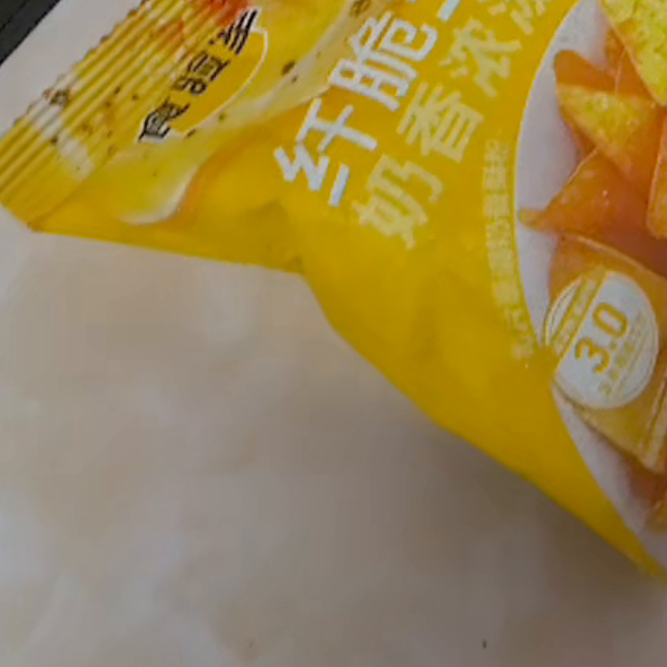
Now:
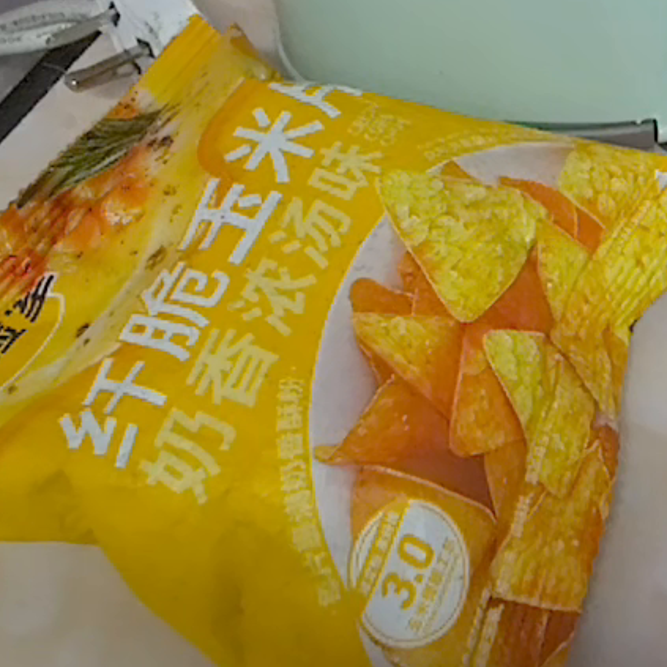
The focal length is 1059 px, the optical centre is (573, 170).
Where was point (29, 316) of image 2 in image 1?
[234, 47]
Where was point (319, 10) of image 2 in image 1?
out of view
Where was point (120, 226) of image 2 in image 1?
out of view
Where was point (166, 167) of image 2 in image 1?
out of view
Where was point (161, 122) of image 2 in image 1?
out of view
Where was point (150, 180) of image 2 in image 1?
out of view
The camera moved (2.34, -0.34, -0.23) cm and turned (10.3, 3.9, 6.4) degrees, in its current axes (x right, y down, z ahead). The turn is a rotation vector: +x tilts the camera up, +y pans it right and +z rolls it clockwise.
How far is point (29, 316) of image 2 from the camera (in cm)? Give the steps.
Match in image 1: (234, 47)
Lens distortion: small, but non-square pixels can throw off triangulation
Depth by eye ~ 18.7 cm
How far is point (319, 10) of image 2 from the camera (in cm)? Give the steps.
Match in image 1: out of view, so can't triangulate
Depth by eye ~ 24.1 cm
